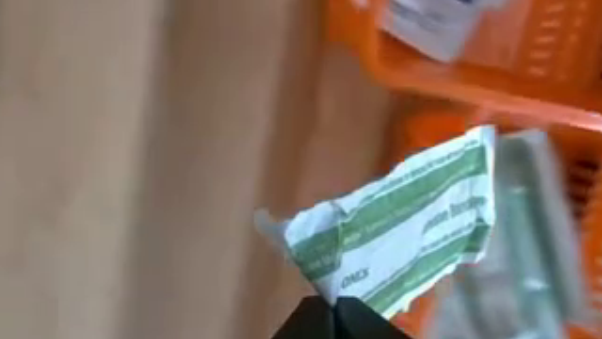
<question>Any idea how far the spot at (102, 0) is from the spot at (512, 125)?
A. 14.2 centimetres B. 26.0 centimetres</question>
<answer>A</answer>
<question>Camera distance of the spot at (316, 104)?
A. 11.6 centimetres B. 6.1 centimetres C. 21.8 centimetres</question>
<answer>C</answer>
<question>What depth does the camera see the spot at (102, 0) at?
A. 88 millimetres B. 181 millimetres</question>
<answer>B</answer>
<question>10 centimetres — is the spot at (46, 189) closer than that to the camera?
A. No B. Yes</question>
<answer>A</answer>
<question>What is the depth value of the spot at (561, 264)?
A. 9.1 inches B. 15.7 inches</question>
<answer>A</answer>
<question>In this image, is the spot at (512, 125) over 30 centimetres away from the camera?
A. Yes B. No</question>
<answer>B</answer>
